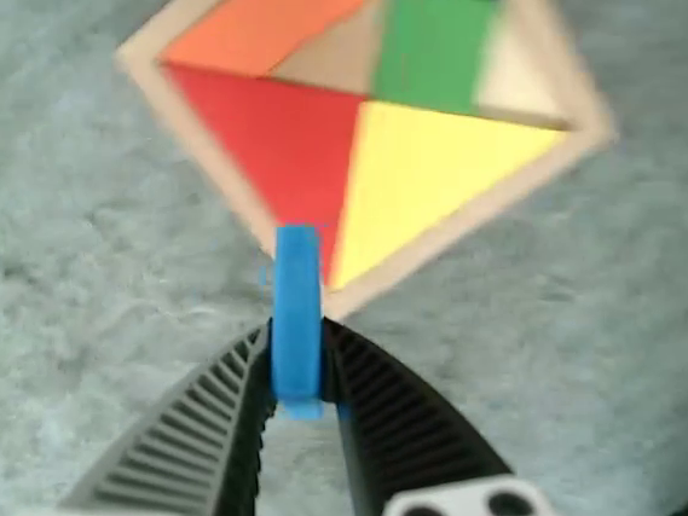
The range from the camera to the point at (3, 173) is 20.7 cm.
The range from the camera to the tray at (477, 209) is 19.7 cm.
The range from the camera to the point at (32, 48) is 19.4 cm.
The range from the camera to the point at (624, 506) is 23.7 cm.
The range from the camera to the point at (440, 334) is 21.8 cm.
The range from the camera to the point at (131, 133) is 20.1 cm.
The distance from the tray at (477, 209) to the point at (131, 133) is 12.9 cm.
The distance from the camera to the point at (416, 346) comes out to 22.0 cm.
